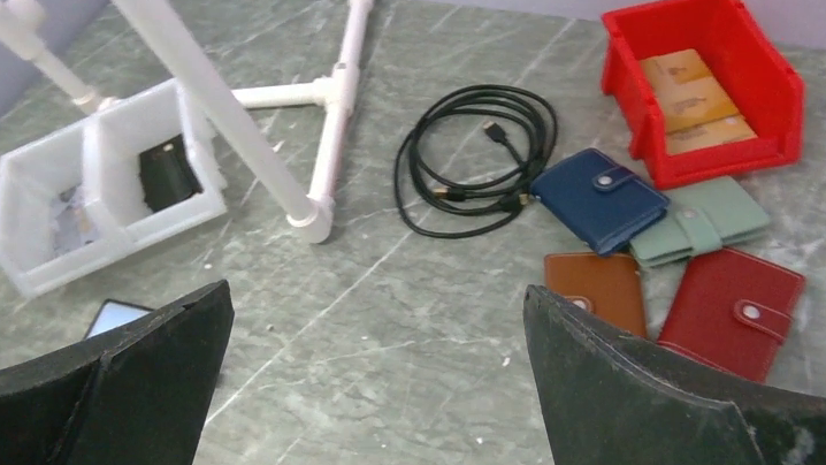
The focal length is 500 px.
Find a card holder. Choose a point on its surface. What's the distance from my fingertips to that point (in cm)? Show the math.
Where the fingertips would meet: at (375, 294), depth: about 14.9 cm
Card holder: at (716, 216), depth: about 41.3 cm
Forward = object depth - fingertip depth = 41.3 - 14.9 = 26.4 cm
Right of the fingertips: about 27.4 cm
Down from the fingertips: about -3.1 cm
Distance = sqrt(forward^2 + right^2 + down^2) = sqrt(26.4^2 + 27.4^2 + (-3.1)^2) = 38.2 cm
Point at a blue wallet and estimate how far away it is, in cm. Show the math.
Pixel: (603, 201)
Edge pixels: (571, 228), (626, 168)
Apparent size = sqrt((626 - 571)^2 + (228 - 168)^2) = 81 px
True size: about 7.6 cm
Depth = focal length * true size / apparent size = 500 * 7.6 / 81 = 46.9 cm
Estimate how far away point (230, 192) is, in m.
0.588
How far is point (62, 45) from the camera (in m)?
0.840
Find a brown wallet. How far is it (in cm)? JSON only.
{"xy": [597, 280], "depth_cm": 42.1}
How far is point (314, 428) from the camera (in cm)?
43.3
